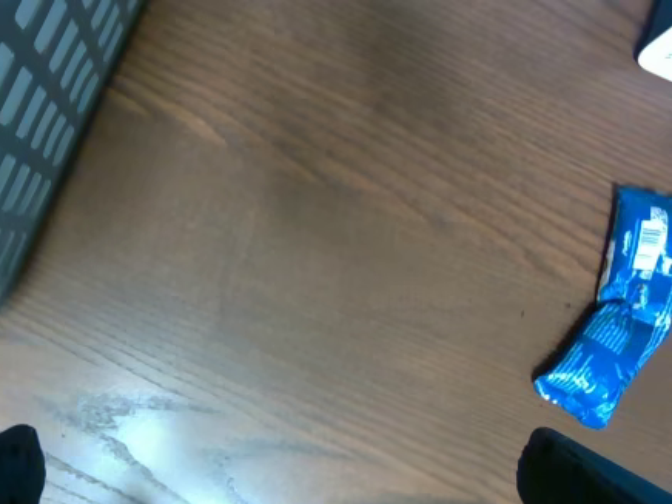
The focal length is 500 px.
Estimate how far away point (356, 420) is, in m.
0.373
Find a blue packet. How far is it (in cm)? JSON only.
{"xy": [624, 330], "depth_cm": 36.6}
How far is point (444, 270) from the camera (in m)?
0.380
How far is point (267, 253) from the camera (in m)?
0.368
